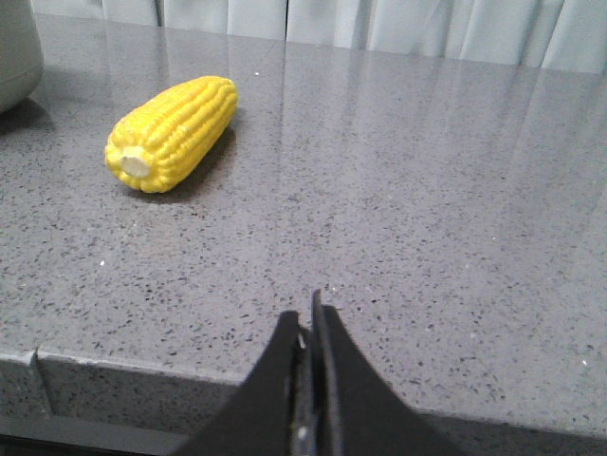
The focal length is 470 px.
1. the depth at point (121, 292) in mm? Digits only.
219
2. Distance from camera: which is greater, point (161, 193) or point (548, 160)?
point (548, 160)
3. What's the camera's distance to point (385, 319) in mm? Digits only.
218
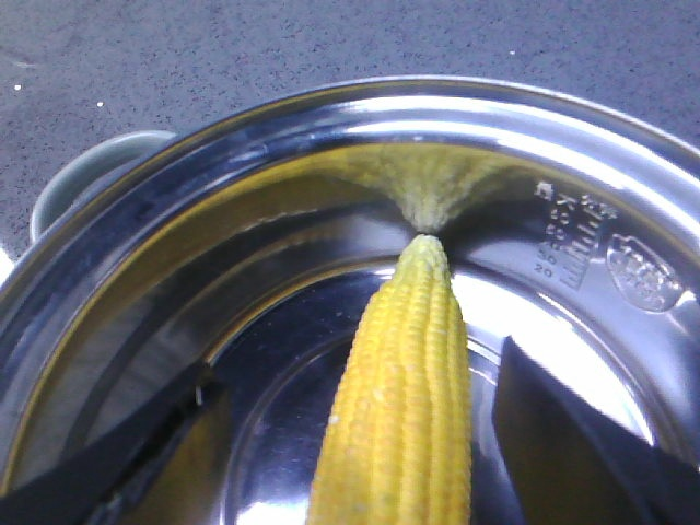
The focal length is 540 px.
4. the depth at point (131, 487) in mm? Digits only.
73
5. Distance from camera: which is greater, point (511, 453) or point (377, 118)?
point (377, 118)
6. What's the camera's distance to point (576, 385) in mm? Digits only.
208
